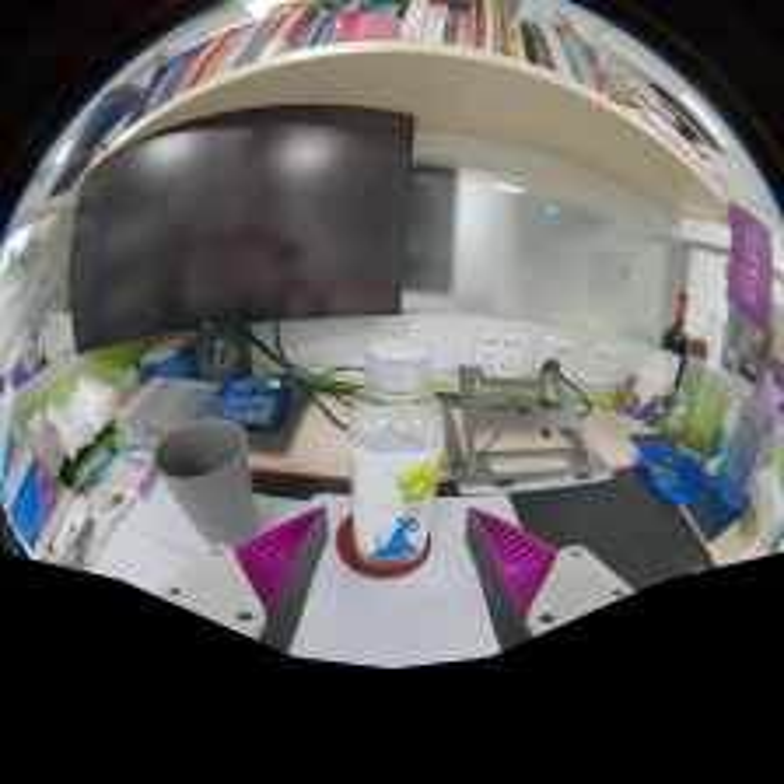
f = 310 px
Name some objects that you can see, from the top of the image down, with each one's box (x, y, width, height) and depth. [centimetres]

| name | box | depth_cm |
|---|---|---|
| clear plastic bottle | [350, 340, 94, 227] | 16.9 |
| gray laptop stand | [444, 368, 168, 126] | 51.4 |
| blue snack package | [217, 374, 73, 53] | 40.4 |
| clear plastic box | [116, 378, 104, 66] | 33.7 |
| gray cup | [154, 420, 105, 130] | 24.3 |
| white paper sheet | [290, 494, 228, 174] | 18.9 |
| red round coaster | [336, 514, 94, 64] | 25.4 |

